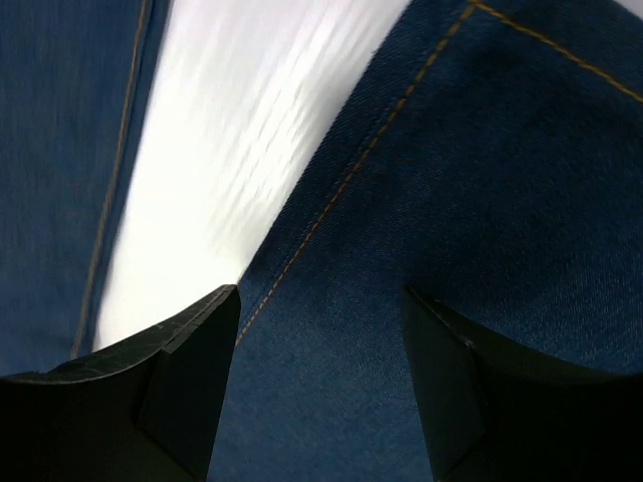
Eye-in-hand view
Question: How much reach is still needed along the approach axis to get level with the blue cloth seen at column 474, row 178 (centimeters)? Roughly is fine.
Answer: About 1 centimeter.

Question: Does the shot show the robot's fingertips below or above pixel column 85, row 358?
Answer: In the shot, the robot's fingertips are above pixel column 85, row 358.

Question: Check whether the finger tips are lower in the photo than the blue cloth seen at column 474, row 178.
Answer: Yes.

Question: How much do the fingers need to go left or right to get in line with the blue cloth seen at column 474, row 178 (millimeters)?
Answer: 47 millimeters right.

